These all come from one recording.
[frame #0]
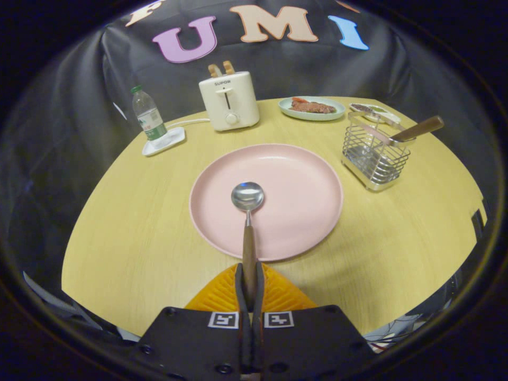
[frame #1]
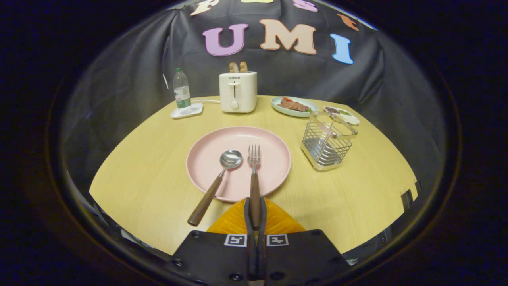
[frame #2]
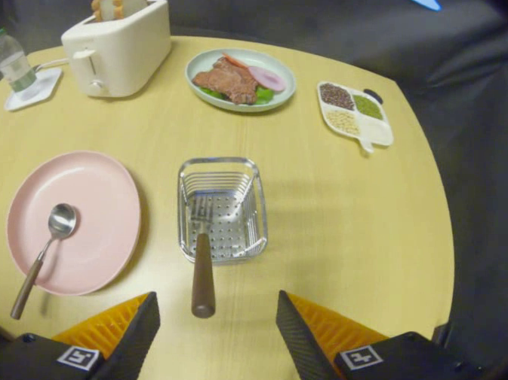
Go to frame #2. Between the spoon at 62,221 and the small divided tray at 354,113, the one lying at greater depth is the small divided tray.
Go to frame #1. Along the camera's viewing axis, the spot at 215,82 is 71.8 cm out.
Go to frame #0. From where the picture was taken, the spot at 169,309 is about 6.0 cm away.
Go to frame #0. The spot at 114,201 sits 31.1 cm from the camera.
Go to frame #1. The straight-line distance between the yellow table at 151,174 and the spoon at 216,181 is 18.9 cm.
